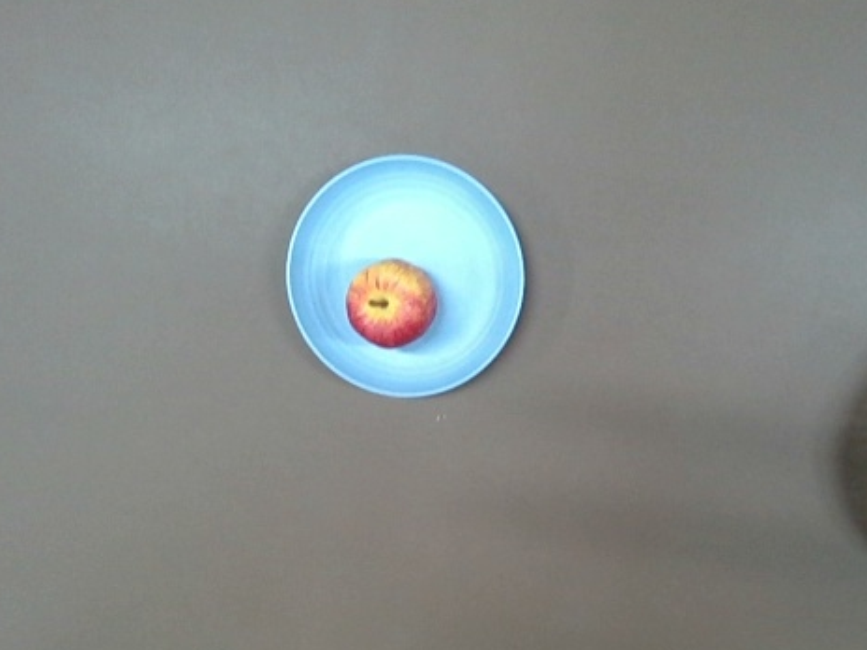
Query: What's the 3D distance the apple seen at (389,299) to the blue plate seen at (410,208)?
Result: 93 mm
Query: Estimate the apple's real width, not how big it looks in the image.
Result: 71 mm
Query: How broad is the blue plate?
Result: 197 mm
